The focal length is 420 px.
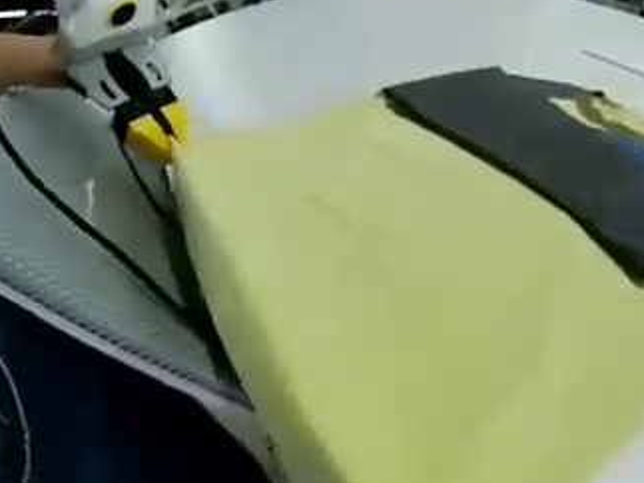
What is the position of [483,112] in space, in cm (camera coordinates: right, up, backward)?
(13.0, 11.3, -32.8)

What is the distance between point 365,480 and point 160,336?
0.379ft

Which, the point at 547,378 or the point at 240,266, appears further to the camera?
the point at 240,266

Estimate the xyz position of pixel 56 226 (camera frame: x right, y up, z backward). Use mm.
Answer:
(-125, 13, -171)

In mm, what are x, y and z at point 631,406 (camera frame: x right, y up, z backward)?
(121, -60, -124)

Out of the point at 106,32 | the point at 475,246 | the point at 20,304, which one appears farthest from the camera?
the point at 106,32

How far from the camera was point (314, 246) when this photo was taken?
219 mm

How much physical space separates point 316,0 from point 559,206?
131.7cm

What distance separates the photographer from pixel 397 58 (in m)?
0.514

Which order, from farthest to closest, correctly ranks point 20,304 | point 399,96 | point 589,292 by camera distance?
1. point 399,96
2. point 589,292
3. point 20,304

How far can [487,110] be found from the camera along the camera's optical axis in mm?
331

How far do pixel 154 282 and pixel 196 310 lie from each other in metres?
0.032

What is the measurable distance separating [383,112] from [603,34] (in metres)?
0.574

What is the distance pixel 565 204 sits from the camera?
0.736 feet

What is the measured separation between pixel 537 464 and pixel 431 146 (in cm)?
23.7

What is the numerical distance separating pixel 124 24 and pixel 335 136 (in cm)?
20.5

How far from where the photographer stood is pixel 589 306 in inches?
6.64

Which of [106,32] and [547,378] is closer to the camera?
[547,378]

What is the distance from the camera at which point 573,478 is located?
0.110m

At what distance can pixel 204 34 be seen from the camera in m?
1.160

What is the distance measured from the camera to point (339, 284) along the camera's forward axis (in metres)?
0.194

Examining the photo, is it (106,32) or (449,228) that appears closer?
(449,228)

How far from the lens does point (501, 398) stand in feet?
0.455
